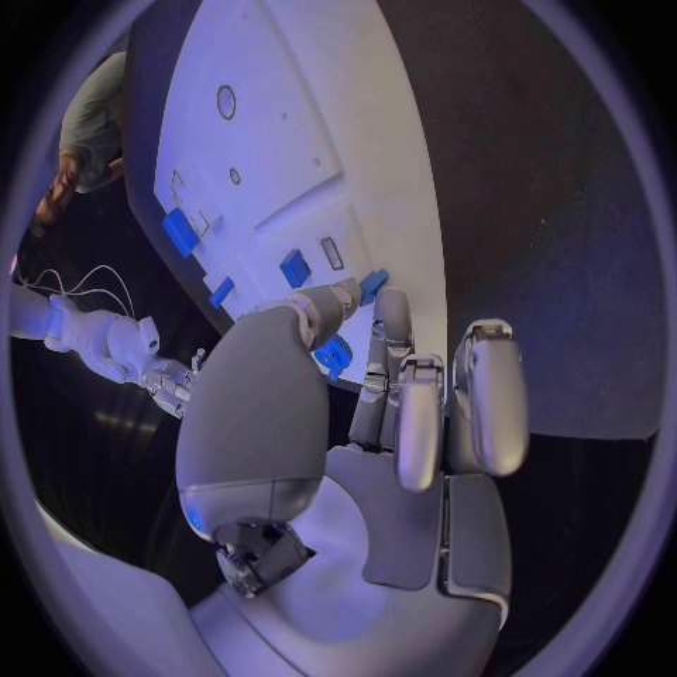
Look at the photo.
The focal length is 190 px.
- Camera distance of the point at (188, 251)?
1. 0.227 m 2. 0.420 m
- 1. 0.227 m
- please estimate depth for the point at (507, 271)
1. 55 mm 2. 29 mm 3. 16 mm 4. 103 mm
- 4. 103 mm
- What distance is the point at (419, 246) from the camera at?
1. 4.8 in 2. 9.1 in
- 1. 4.8 in
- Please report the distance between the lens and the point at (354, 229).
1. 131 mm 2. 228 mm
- 1. 131 mm
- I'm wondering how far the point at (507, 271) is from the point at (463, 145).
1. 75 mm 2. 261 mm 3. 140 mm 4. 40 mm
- 1. 75 mm
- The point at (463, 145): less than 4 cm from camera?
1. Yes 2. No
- 2. No
